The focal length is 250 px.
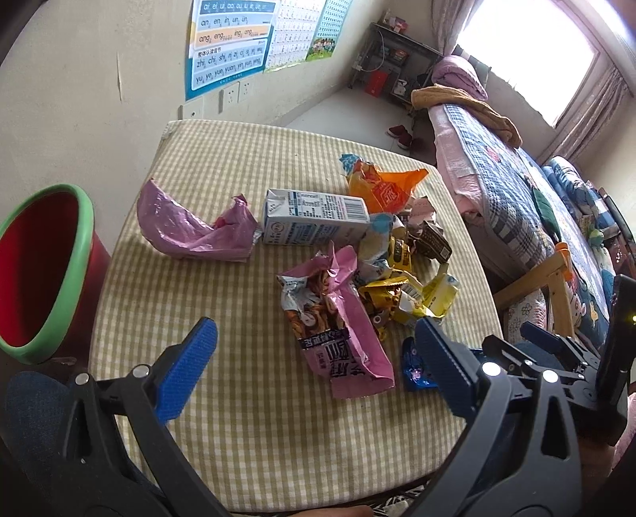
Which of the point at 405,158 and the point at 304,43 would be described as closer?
the point at 405,158

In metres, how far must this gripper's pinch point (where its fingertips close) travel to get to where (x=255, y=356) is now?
0.11

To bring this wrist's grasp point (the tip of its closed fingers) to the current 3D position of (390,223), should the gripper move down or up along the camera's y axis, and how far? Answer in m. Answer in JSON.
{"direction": "up", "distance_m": 0.062}

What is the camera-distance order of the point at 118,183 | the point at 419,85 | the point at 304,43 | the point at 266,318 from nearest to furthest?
the point at 266,318
the point at 118,183
the point at 304,43
the point at 419,85

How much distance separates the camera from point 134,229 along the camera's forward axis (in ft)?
0.75

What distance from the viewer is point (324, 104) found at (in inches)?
61.21

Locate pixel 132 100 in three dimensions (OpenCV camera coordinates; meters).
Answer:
(-0.393, -0.317, 0.337)

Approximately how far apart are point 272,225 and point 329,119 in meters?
1.46

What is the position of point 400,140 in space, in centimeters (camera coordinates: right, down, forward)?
(57.1, -74.1, 148.0)

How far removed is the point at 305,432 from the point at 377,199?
10.93 inches

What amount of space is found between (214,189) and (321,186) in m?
0.15

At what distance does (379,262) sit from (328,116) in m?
1.51

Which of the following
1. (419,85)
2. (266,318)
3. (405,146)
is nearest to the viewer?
(266,318)

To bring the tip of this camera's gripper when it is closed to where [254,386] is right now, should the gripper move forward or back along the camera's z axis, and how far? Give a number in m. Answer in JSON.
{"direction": "forward", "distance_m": 0.058}

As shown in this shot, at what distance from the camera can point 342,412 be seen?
0.19 metres

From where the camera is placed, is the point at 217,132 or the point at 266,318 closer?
the point at 266,318

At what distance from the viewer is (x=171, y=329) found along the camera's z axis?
0.19 metres

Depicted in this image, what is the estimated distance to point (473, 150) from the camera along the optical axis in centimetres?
60.8

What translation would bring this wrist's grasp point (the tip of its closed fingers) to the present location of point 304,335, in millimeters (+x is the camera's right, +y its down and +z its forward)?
(-10, 35, 58)

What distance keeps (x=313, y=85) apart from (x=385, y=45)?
1246mm

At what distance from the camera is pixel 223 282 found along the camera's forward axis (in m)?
0.23

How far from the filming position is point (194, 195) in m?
0.28

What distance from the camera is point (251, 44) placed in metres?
0.57

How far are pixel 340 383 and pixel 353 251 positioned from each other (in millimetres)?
127

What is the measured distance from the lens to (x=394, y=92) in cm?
196.5

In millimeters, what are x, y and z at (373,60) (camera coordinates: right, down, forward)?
(542, -1820, 1802)

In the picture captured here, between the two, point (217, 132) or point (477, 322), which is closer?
point (477, 322)
